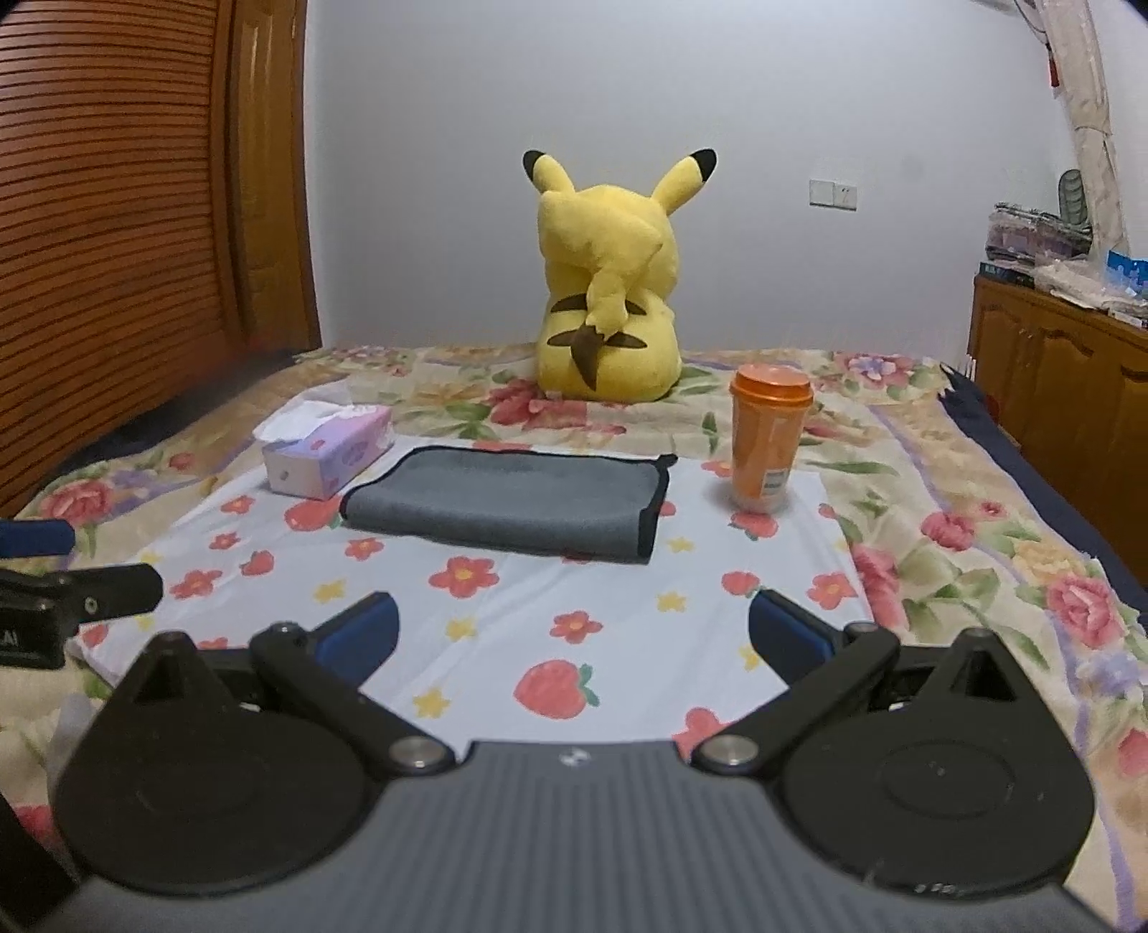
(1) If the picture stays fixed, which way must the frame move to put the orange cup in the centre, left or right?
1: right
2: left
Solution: 1
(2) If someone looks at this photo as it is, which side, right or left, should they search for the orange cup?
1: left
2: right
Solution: 2
